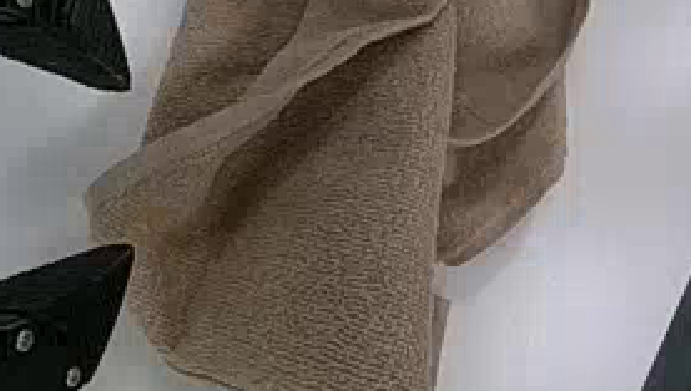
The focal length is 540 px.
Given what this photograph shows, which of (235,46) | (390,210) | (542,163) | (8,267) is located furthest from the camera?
(542,163)

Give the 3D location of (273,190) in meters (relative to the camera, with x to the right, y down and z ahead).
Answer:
(-0.029, -0.002, 0.218)

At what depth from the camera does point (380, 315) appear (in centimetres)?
17.8

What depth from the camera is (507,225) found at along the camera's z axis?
0.279 m

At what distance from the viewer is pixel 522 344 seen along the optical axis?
11.76 inches

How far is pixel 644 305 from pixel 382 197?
0.234 meters

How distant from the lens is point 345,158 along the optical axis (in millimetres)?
204

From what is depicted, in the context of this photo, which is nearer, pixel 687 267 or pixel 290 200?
pixel 290 200

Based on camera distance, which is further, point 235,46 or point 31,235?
point 235,46

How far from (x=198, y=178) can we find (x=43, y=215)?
72 mm

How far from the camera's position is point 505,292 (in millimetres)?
302

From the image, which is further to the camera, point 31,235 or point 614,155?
point 614,155

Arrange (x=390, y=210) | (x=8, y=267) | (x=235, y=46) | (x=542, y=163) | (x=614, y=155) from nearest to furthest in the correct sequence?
(x=390, y=210)
(x=8, y=267)
(x=235, y=46)
(x=542, y=163)
(x=614, y=155)

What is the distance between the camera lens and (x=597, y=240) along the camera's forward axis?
33.7 cm

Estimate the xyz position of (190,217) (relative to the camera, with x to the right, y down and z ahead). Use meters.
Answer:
(-0.065, 0.009, 0.224)

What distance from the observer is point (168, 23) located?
10.21 inches

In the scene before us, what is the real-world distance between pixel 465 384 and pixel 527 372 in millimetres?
40

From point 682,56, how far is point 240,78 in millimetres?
353

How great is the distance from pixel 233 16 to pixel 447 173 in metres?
0.129

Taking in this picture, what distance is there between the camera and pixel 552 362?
303 mm

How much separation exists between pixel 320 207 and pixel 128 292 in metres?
0.085

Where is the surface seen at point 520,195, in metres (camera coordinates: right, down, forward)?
(0.089, 0.000, 0.283)

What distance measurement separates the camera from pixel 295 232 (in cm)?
20.2
